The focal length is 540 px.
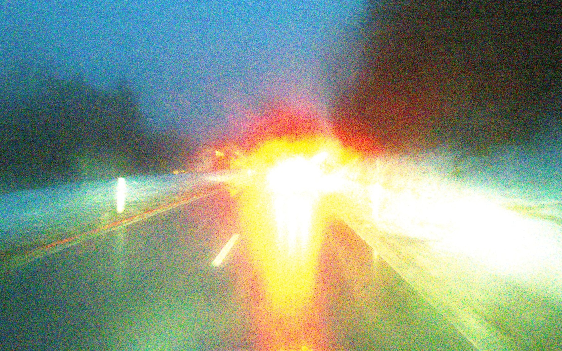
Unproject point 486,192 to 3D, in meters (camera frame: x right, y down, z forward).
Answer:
(4.53, 0.36, 11.80)

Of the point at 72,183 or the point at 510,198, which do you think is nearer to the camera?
the point at 510,198

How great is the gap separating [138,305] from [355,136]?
49108 mm

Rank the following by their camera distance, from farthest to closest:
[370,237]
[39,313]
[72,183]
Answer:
[72,183]
[370,237]
[39,313]

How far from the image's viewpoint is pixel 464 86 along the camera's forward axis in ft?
60.0

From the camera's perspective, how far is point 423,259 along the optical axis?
333 inches

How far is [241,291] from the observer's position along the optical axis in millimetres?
6693

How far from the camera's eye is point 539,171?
10413mm

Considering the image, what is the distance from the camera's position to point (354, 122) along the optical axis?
52.6 meters

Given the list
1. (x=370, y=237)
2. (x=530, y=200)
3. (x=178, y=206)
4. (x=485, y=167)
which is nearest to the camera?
(x=530, y=200)

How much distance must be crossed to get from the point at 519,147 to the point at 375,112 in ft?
90.9

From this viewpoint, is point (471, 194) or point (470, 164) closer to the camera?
point (471, 194)

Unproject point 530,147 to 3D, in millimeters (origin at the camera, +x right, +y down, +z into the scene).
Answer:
(6160, -673, 13186)

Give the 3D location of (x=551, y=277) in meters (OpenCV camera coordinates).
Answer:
(3.43, 1.24, 6.79)

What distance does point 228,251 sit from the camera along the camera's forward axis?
966 cm

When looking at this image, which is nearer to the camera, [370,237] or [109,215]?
[370,237]

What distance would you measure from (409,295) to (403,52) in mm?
21521

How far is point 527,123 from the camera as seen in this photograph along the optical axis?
14144 mm

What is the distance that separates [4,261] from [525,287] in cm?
726

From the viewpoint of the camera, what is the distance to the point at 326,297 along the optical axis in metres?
6.35

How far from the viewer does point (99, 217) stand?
14.1m

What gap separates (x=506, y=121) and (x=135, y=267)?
1176 cm

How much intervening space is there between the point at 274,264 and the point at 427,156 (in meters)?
13.6
